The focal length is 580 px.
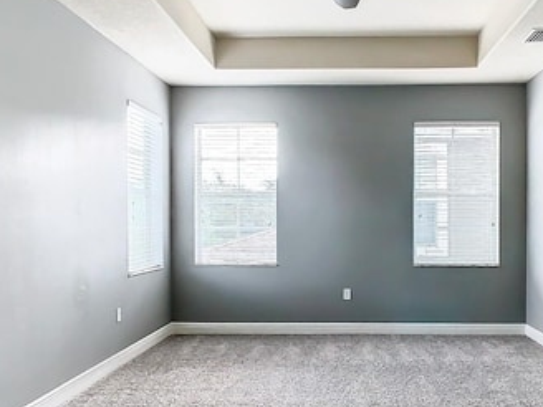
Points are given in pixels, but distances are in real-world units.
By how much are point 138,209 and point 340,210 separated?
2031 mm

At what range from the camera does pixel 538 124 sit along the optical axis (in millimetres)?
5493

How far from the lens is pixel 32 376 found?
353 cm

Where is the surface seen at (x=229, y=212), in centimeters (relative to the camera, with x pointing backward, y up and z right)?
(-631, -11, -43)

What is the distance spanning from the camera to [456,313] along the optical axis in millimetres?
5938

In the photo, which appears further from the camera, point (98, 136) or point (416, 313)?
point (416, 313)

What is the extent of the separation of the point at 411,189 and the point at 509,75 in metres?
1.46

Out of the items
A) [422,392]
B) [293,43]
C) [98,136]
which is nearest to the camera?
[422,392]

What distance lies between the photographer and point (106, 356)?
4605 mm

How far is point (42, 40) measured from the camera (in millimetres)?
3763

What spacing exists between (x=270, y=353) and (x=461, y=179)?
2696 millimetres

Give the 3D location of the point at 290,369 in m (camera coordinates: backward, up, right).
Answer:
(-4.59, -1.33, 0.16)

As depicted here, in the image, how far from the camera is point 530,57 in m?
4.96

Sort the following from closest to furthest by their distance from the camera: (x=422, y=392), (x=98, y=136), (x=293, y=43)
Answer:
(x=422, y=392)
(x=98, y=136)
(x=293, y=43)

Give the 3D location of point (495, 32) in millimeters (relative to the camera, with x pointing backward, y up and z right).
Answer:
(-4688, 1388, 1828)

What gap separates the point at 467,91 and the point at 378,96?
927 mm

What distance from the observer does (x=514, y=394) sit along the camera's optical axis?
3.70 metres

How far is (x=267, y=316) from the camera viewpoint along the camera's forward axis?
20.3ft

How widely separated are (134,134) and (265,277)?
196 centimetres

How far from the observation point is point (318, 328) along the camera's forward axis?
6.10 m

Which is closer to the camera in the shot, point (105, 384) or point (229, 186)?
point (105, 384)

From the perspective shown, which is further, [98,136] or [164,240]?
[164,240]

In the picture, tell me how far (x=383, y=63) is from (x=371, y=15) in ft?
2.21
